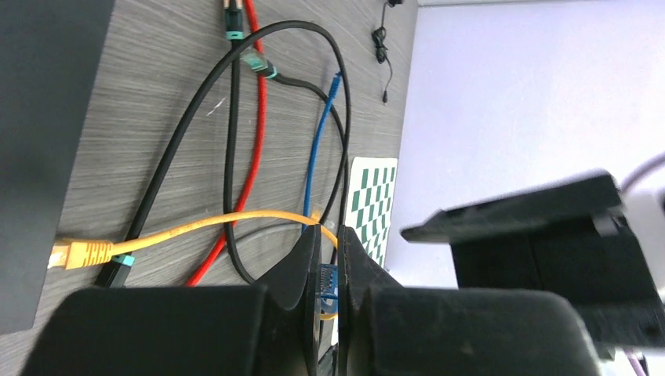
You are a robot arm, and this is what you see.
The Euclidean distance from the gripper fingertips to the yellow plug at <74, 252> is 12 cm.
